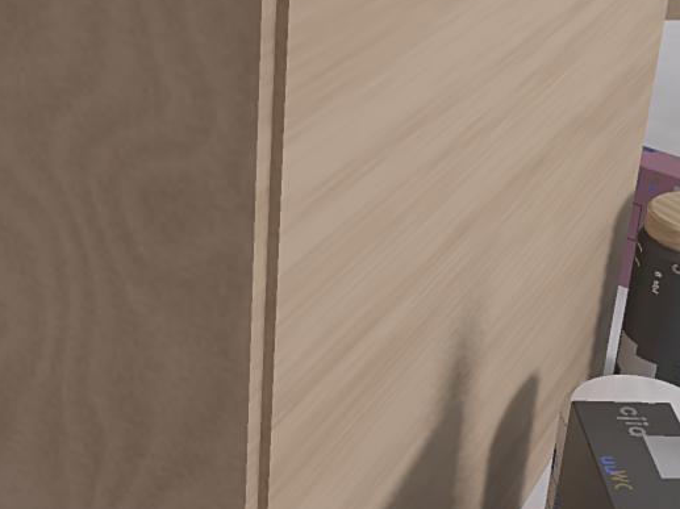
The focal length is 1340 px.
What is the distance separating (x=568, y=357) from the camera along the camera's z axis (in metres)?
0.755

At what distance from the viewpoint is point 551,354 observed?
28.01 inches

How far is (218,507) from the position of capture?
393mm

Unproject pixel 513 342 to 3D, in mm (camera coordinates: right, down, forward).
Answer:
(81, 41, 626)

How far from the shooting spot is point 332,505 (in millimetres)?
448

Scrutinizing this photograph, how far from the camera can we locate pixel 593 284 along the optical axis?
77.0 centimetres

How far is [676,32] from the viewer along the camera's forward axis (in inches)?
62.39

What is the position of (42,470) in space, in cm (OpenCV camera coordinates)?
(-9.4, 6.8, 42.1)

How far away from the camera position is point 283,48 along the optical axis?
33.3 cm

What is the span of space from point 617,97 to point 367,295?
321 mm

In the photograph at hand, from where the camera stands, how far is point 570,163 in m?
0.642

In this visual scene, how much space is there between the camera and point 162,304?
373 millimetres

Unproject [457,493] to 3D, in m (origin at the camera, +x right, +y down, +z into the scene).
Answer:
(0.052, 0.107, 0.599)

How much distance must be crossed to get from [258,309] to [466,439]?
0.817 ft
